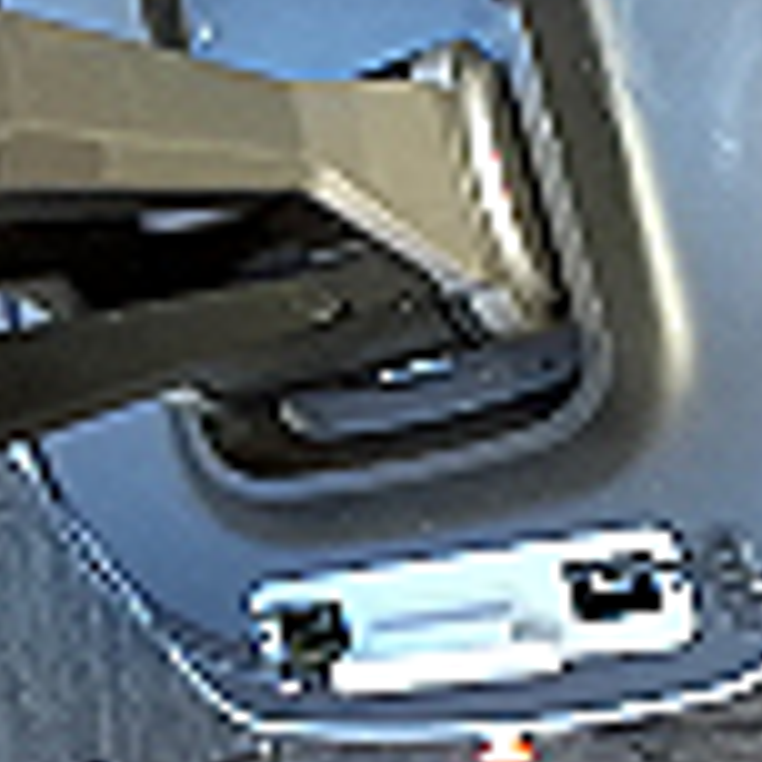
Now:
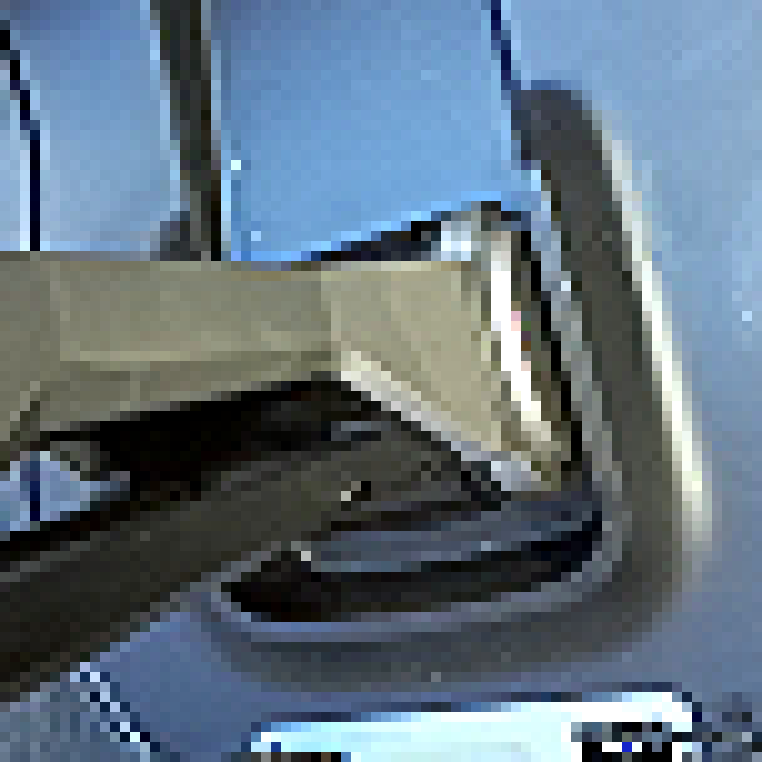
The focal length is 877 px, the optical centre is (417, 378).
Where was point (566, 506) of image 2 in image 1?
[548, 356]
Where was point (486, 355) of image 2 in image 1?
[465, 192]
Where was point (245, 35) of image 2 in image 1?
out of view
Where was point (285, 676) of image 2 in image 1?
[278, 535]
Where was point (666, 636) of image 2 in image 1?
[650, 473]
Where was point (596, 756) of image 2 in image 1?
[583, 591]
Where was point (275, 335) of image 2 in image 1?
[245, 139]
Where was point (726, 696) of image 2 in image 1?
[707, 524]
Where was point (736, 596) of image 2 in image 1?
[718, 429]
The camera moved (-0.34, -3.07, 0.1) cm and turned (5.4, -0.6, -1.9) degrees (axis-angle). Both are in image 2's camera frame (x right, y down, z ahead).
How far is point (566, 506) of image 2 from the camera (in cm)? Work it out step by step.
Same point in image 1: (548, 356)
Lens distortion: small
With the camera's turn undone = (548, 356) rotated by (-5.4, 0.6, 1.9) degrees = (557, 443)
Parallax in y = 443 - 506 = -63 px
Pixels from centre = 443 - 378 = 65 px
Depth = (focal length * move down - pixels from centre * move ahead) / parallax = (877 * (-3.07) - 65 * 0.1) / (-63) = (-2692.39 - 6.5) / (-63) = -2698.89 / (-63) = 42.8 cm
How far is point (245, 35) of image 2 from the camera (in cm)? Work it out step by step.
Same point in image 1: out of view, so can't triangulate
Depth by eye: about 51.0 cm
